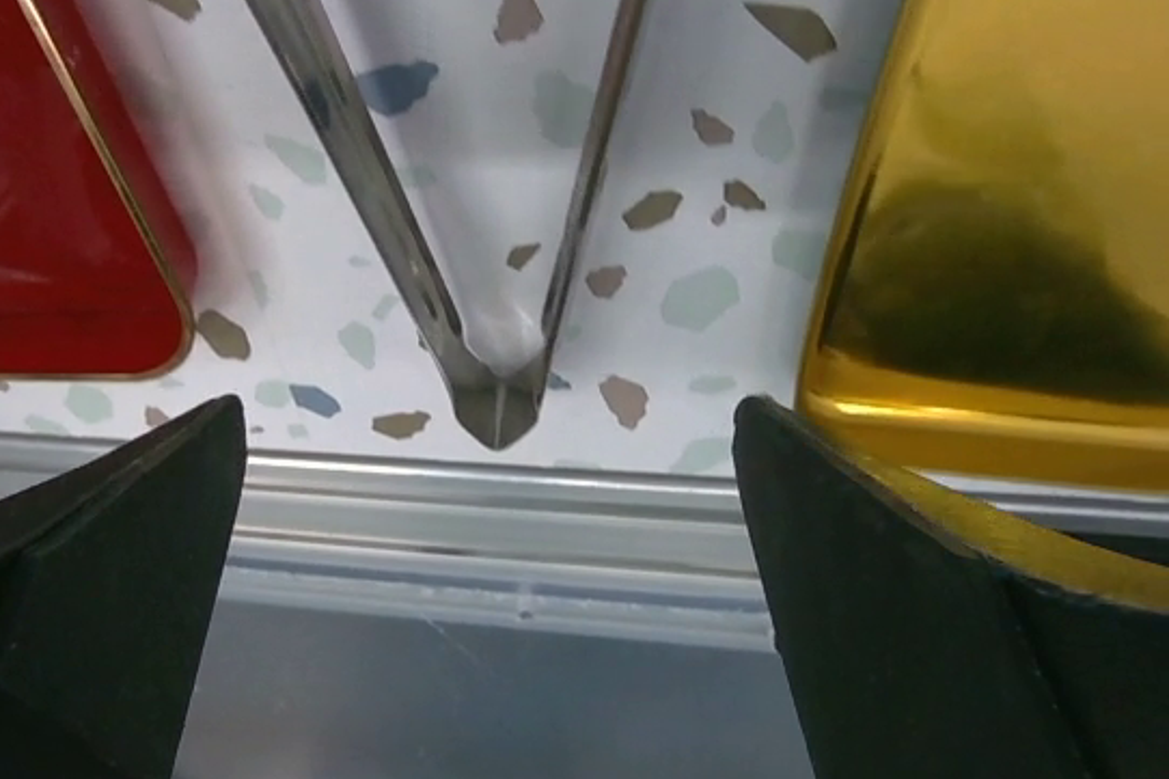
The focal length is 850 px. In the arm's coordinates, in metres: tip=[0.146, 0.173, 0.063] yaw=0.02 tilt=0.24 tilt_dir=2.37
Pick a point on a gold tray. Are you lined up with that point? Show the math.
Gold tray: pixel (988, 326)
Spot straight below the gripper: (534, 232)
Gap right in the picture ≈ 0.104 m
Gap up in the picture ≈ -0.014 m
Picture right, in the arm's axes = (cos(yaw), sin(yaw)) = (cos(0.02), sin(0.02)) = (1.000, 0.020)
Picture up, in the arm's axes = (-sin(yaw), cos(yaw)) = (-0.020, 1.000)
Move = gap right × picture right + gap up × picture up = 0.104 × (1.000, 0.020) + (-0.014) × (-0.020, 1.000) = (0.104, -0.012) m
Goal = tip + move = (0.146, 0.173) + (0.104, -0.012) = (0.250, 0.161) m
Length of the move = √(0.104² + (-0.012)²) = 0.105 m
Lined up (within 0.02 m)? 0.105 ≥ 0.02, so no
